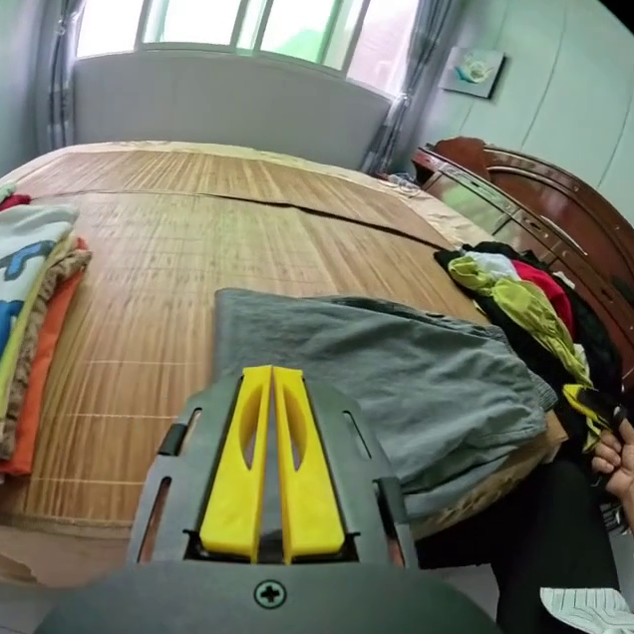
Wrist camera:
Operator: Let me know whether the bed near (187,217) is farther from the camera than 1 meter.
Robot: no
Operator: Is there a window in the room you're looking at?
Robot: Yes, there is a window on the far wall.
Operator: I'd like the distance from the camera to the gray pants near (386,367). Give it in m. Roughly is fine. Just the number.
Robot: 0.43
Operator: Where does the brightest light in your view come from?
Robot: Daylight from outside
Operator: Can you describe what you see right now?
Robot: My yellow-tipped gripper is in front of a bed covered with a bamboo-style mat, with a gray garment in the middle, stacked folded fabrics on the left and a loose pile of clothes on the right.
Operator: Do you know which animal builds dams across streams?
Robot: The beaver
